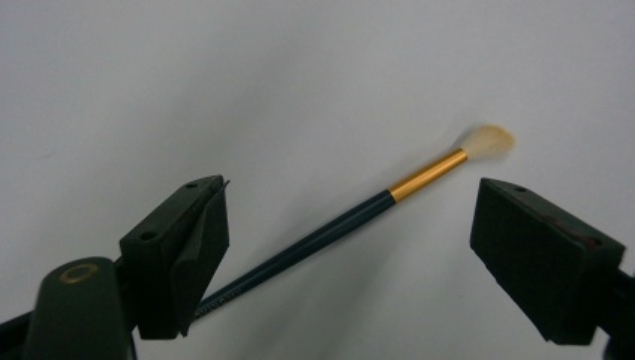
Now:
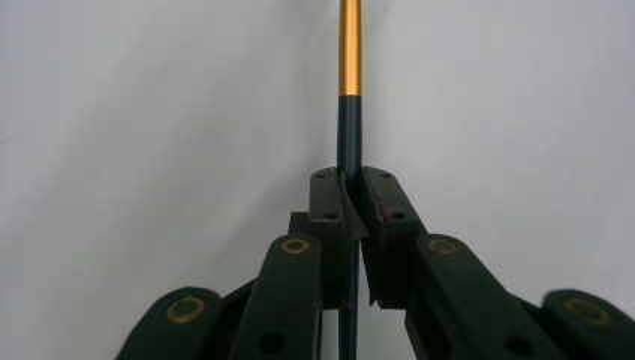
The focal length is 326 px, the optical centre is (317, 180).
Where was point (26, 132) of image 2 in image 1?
[69, 149]
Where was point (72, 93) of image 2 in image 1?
[109, 118]
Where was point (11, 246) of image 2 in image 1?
[48, 245]
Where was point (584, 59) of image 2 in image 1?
[566, 115]
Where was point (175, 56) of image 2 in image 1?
[198, 91]
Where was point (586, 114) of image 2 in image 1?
[564, 166]
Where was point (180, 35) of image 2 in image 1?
[203, 73]
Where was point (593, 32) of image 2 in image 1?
[575, 91]
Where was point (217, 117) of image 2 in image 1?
[229, 147]
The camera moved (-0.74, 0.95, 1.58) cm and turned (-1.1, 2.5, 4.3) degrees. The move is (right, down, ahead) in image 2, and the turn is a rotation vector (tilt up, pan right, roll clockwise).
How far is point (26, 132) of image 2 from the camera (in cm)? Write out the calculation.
Same point in image 1: (69, 149)
Lens distortion: small
Without the rotation = (69, 149) rotated by (1.1, -2.5, -4.3) degrees = (43, 161)
Shift in y = 161 − 132 = 29 px
Pixels from centre = 161 − 180 = -19 px
Depth = (focal length × move down − pixels from centre × move ahead) / shift = (326 × 0.95 − (-19) × 1.58) / 29 = (309.7 − (-30.02)) / 29 = 339.72 / 29 = 11.7 cm
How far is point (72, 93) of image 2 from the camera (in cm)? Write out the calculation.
Same point in image 1: (109, 118)
Lens distortion: small
Without the rotation = (109, 118) rotated by (1.1, -2.5, -4.3) degrees = (83, 126)
Shift in y = 126 − 93 = 33 px
Pixels from centre = 126 − 180 = -54 px
Depth = (focal length × move down − pixels from centre × move ahead) / shift = (326 × 0.95 − (-54) × 1.58) / 33 = (309.7 − (-85.32)) / 33 = 395.02 / 33 = 12.0 cm
